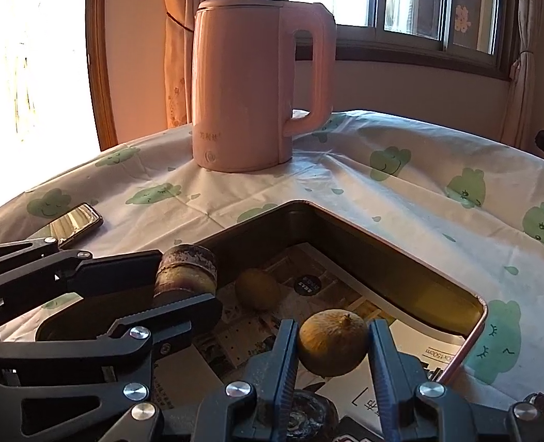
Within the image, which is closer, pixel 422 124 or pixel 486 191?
pixel 486 191

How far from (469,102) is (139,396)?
202.5 centimetres

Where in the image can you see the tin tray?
[475, 322]

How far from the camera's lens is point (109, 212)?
330 mm

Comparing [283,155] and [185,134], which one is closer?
[283,155]

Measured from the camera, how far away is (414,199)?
295 mm

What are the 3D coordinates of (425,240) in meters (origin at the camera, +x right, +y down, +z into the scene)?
(0.126, 0.015, 0.239)

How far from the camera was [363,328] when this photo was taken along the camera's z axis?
4.07 inches

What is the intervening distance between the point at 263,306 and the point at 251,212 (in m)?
0.126

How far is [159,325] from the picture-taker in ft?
0.373

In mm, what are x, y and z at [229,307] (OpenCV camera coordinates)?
(-29, 55, 200)

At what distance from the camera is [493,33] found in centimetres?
144.8

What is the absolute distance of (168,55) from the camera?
850 millimetres

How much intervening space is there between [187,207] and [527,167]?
0.367m

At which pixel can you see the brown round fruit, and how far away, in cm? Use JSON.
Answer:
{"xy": [333, 343], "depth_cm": 9.9}

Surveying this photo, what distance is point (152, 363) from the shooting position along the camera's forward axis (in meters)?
0.096

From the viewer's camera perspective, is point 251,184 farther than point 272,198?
Yes

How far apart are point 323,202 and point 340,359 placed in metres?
0.221

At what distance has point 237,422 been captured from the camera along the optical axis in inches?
2.67
